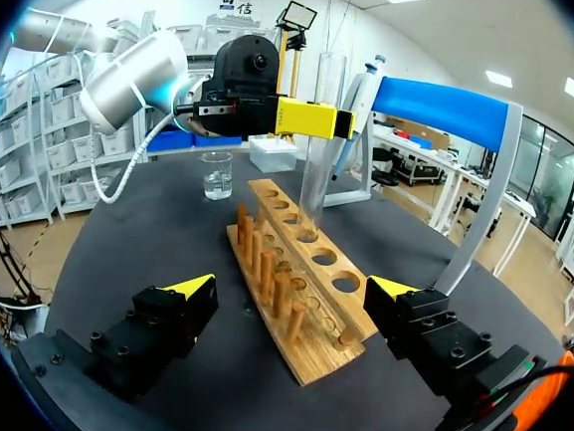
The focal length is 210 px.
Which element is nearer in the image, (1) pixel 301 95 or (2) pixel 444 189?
(2) pixel 444 189

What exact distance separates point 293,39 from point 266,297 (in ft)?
7.071

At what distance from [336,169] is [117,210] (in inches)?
17.14

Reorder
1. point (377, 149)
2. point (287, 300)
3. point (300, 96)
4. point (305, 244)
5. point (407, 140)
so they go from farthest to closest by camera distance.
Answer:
point (300, 96) → point (377, 149) → point (407, 140) → point (287, 300) → point (305, 244)

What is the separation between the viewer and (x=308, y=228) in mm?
191

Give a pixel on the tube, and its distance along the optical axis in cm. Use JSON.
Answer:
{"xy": [315, 179], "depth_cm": 16.6}

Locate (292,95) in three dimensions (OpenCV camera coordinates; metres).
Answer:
(0.052, -1.177, 1.820)

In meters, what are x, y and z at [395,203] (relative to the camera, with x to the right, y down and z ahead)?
(0.264, -0.027, 0.463)

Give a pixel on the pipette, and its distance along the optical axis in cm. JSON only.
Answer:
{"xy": [363, 82], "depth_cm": 26.2}

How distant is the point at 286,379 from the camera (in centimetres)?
14.5

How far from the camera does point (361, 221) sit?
38.5 cm

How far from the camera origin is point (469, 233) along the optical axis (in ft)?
0.542

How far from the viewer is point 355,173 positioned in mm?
2308

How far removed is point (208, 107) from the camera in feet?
0.522

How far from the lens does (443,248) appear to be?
1.045ft

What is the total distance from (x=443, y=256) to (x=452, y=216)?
2.547 m

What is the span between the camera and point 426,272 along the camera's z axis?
0.267 meters

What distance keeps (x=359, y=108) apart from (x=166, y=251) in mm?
358

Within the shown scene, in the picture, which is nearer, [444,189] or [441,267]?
[441,267]

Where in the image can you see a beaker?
[217,174]

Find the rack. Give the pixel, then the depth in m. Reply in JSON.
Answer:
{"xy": [313, 312], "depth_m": 0.197}
